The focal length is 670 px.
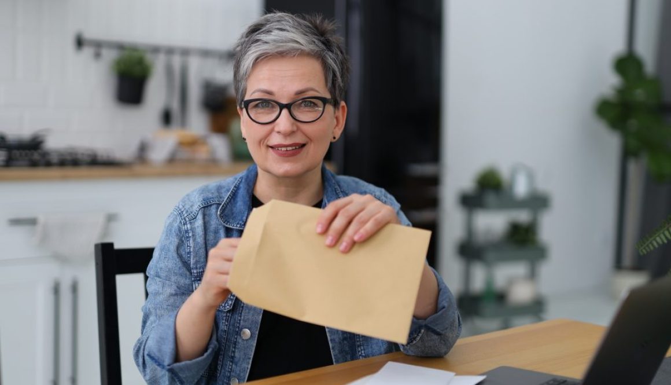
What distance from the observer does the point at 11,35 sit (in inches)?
110

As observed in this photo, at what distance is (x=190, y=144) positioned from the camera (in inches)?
118

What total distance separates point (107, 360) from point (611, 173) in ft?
15.5

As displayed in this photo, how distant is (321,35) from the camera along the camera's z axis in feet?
4.08

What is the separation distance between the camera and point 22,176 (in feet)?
7.50

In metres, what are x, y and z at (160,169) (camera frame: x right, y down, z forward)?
(-0.68, -0.09, 2.60)

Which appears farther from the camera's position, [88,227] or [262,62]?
[88,227]

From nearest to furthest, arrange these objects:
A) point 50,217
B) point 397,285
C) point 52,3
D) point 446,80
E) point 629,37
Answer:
point 397,285 → point 50,217 → point 52,3 → point 446,80 → point 629,37

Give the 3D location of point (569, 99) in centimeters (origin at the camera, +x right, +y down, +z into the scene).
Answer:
(165, -65, 471)

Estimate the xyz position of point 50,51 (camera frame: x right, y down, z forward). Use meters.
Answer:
(-1.24, -0.61, 2.91)

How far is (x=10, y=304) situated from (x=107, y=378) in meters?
1.39

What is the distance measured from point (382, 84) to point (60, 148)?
1.50 metres

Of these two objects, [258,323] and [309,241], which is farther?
[258,323]

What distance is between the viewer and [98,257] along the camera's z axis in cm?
112

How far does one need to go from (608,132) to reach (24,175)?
414 cm

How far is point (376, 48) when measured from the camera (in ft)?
10.5

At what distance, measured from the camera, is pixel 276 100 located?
1.16 metres

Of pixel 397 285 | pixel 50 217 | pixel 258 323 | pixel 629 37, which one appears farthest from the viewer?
pixel 629 37

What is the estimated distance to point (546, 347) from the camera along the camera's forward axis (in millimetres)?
1222

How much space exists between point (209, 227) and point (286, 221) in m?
0.36

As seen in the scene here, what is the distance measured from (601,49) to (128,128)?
348 centimetres

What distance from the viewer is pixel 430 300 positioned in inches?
44.9
